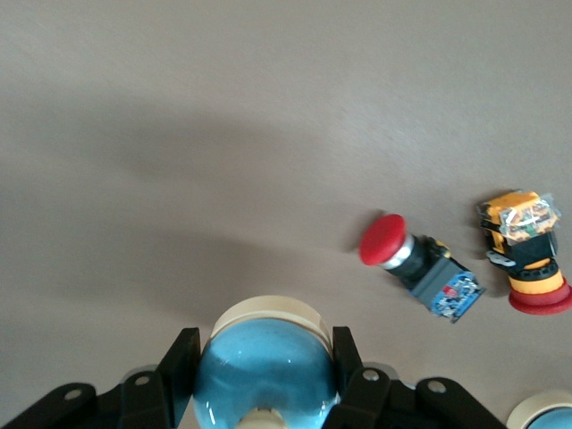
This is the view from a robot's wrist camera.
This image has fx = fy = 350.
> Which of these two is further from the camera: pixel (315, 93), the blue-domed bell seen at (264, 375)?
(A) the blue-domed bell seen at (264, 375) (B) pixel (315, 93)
B
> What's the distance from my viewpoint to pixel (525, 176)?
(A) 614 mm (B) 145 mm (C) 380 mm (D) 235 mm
D
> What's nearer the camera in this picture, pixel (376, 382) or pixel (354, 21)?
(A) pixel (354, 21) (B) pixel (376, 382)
B
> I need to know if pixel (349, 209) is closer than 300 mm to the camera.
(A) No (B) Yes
B
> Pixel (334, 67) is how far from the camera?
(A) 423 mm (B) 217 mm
B
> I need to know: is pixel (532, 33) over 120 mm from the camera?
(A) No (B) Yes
B
